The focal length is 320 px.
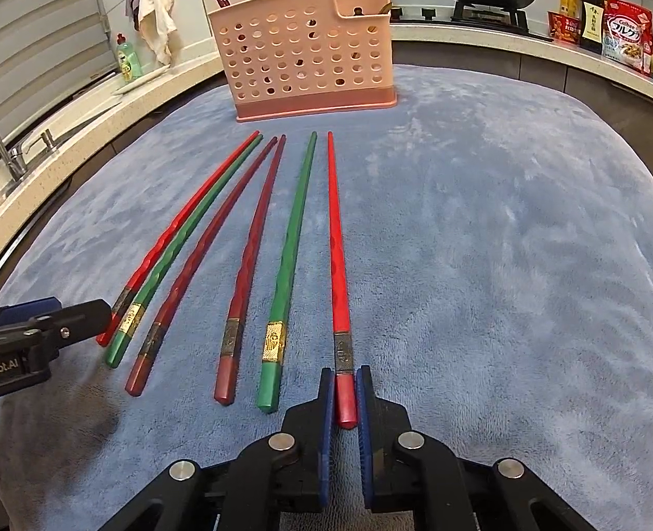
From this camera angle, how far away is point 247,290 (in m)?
0.159

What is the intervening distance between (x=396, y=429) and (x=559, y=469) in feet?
0.242

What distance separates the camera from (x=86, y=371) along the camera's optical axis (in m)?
0.143

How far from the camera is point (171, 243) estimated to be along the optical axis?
0.203 m

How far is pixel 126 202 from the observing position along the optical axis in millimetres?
267

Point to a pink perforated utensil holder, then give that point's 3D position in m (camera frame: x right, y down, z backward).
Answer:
[308,64], at (-0.021, -0.207, -0.286)

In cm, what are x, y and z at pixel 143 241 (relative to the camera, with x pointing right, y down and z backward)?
(-13.7, -2.1, -21.3)

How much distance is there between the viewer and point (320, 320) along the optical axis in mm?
143

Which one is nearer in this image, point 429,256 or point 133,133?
point 429,256

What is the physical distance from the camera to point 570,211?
0.547 feet

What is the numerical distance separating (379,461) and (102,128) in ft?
1.962

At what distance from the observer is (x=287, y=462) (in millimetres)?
65

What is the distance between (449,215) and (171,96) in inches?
24.36

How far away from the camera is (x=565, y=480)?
2.88 inches

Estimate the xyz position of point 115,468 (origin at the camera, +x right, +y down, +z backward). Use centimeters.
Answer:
(-10.1, 8.9, -10.3)

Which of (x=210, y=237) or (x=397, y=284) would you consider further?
(x=210, y=237)

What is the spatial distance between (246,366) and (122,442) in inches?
2.95

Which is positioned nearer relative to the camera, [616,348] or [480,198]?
[616,348]

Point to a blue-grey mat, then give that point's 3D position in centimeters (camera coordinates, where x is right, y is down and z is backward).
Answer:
[526, 261], at (10.4, -0.4, -14.5)
